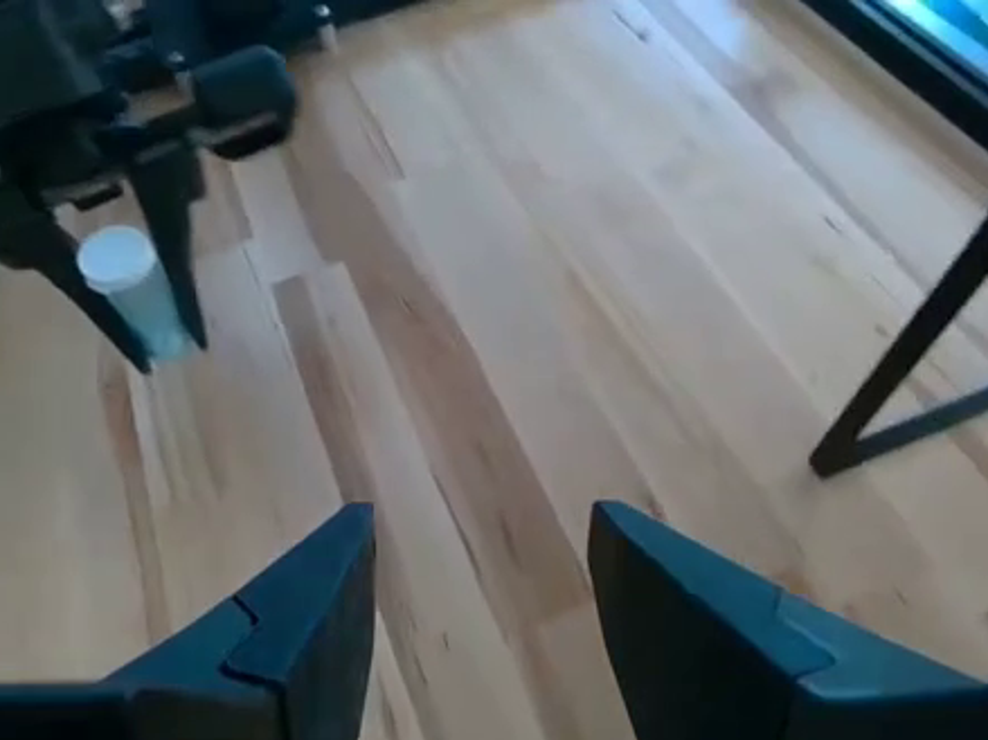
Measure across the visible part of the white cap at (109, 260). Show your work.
Real size: about 2.8 cm
Endpoints: (83, 274), (150, 240)
Size in the image = sqrt((150 - 83)^2 + (274 - 240)^2) = 75 px
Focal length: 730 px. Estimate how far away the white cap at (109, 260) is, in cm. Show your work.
Depth = focal length * real size / size in the image = 730 * 2.8 / 75 = 27.3 cm
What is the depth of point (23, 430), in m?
0.381
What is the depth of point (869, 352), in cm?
35.5
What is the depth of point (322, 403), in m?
0.371
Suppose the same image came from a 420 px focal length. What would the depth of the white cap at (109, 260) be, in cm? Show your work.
Depth = focal length * real size / size in the image = 420 * 2.8 / 75 = 15.7 cm
